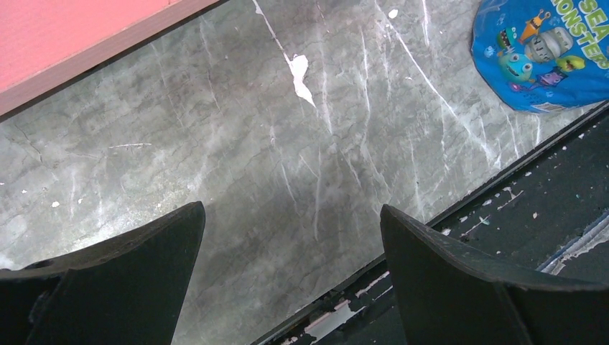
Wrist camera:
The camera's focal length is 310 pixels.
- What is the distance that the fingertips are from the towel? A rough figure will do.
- I don't see the towel anywhere in the frame.
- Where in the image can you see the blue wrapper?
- (x=546, y=57)
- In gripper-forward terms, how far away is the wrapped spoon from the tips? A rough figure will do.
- The camera can't see the wrapped spoon from here.
